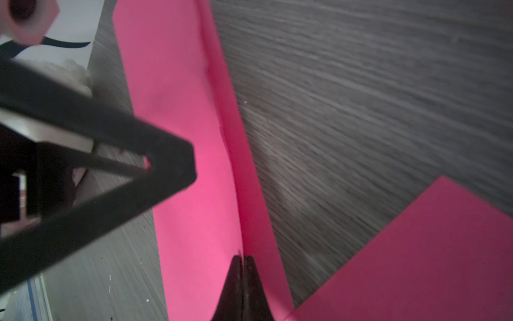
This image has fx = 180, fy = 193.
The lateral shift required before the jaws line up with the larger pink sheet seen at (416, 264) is 0.06 metres right.
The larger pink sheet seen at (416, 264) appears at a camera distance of 0.07 metres.
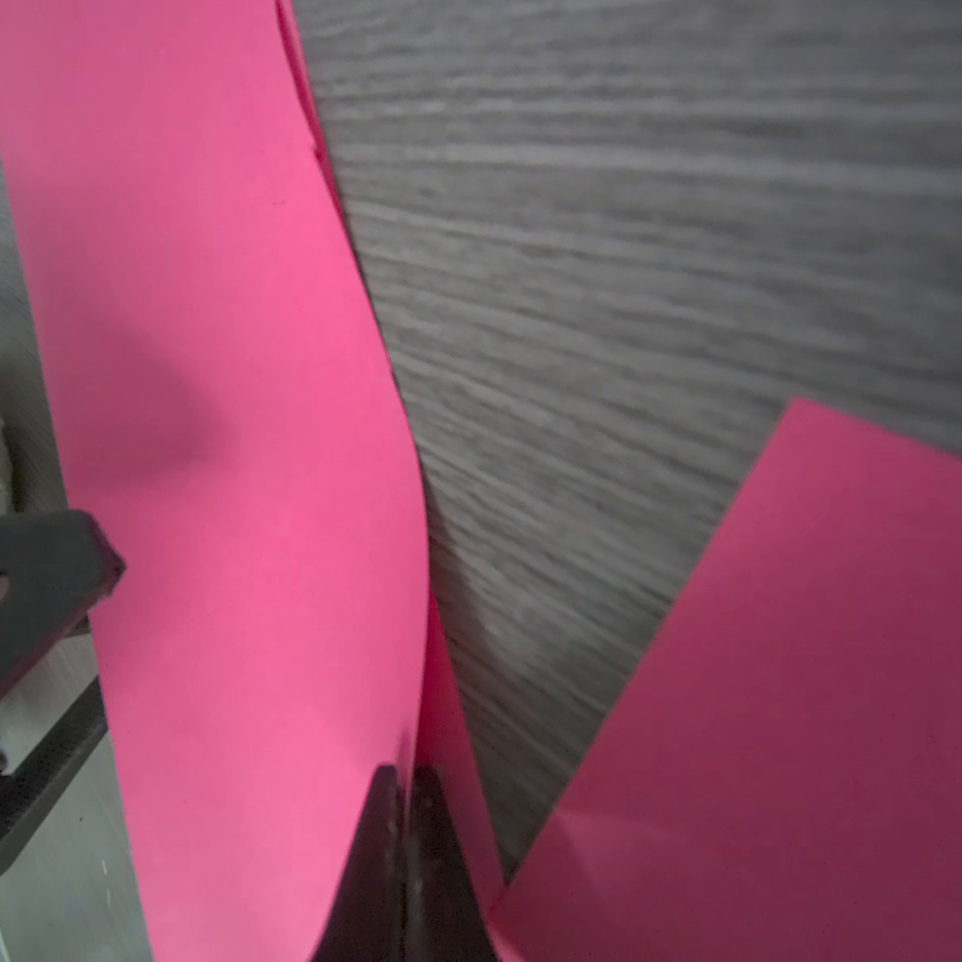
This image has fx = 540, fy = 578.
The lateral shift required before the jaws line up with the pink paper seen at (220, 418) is 0.04 metres left.
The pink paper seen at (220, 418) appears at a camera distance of 0.11 metres.
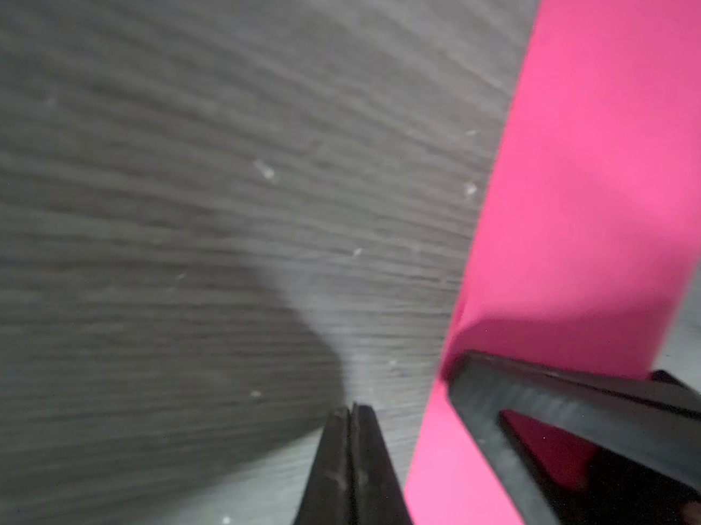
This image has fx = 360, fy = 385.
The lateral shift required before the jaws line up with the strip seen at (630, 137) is 0.09 metres right.
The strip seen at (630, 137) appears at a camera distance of 0.11 metres.
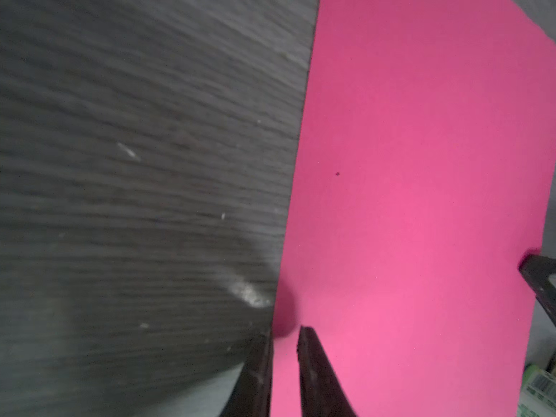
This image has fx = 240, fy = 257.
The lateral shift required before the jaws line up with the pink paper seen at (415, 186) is 0.06 metres right.
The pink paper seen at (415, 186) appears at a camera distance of 0.11 metres.
